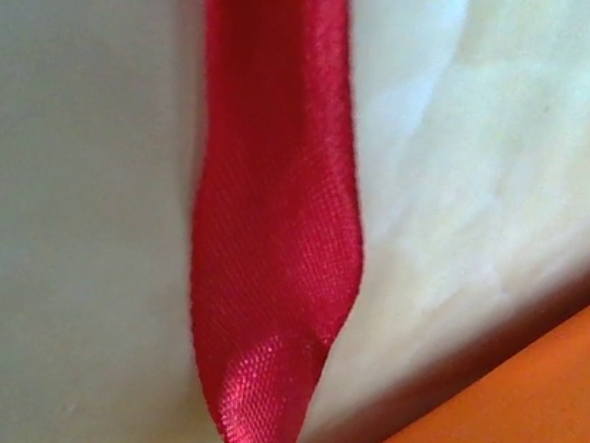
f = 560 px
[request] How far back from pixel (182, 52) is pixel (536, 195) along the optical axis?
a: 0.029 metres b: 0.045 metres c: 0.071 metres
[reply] b
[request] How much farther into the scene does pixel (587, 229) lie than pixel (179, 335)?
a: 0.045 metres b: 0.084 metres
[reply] a
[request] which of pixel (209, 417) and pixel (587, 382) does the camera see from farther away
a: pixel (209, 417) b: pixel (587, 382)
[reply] b
